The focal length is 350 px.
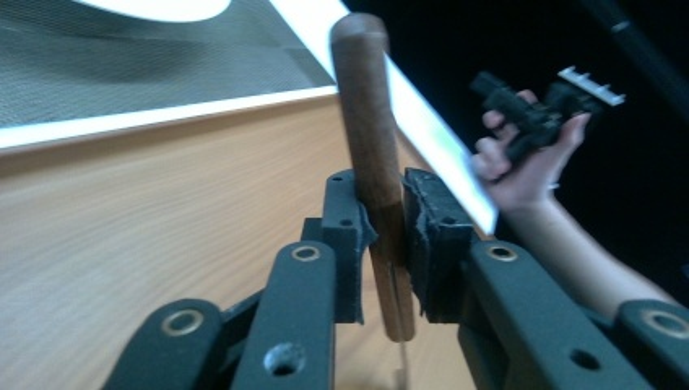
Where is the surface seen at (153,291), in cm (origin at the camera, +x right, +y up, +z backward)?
(-7.1, -3.6, -13.0)

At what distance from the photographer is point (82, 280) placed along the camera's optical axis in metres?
0.116

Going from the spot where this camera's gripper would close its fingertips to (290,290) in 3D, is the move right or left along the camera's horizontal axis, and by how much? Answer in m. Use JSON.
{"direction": "left", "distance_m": 0.019}

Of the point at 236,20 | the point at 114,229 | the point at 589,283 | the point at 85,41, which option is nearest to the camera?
the point at 114,229

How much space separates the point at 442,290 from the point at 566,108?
0.440 m

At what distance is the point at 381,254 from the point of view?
9.8 centimetres

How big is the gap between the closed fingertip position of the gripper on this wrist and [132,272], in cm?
9.3

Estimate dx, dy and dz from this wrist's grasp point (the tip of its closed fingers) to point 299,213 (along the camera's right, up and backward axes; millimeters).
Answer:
(-36, -9, -97)

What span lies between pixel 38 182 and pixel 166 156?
0.051 meters

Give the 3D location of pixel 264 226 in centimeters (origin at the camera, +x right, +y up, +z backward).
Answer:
(-4.2, -1.6, -18.5)

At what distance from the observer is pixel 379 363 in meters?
0.185

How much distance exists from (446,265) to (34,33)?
0.206 metres

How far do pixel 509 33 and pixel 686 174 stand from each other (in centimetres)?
65.1

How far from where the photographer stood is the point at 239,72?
0.258 meters

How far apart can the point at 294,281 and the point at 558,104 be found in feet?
1.548

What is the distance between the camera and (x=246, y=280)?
0.159 m

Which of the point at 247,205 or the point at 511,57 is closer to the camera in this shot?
the point at 247,205

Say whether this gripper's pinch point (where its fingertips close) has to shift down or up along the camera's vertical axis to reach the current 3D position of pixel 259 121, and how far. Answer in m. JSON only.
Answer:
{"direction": "up", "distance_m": 0.051}

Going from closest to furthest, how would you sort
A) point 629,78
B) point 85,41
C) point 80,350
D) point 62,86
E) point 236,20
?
point 80,350 < point 62,86 < point 85,41 < point 236,20 < point 629,78

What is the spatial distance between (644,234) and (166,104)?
1.422m

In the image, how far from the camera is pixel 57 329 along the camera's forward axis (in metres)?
0.106

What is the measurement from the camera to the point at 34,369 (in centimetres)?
9.8

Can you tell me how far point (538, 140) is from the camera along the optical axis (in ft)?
1.371

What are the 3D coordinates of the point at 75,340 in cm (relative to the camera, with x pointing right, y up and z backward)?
(-8.2, -4.4, -10.7)

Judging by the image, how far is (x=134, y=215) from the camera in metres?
0.141

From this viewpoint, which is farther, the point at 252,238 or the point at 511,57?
the point at 511,57

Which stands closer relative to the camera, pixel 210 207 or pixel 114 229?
pixel 114 229
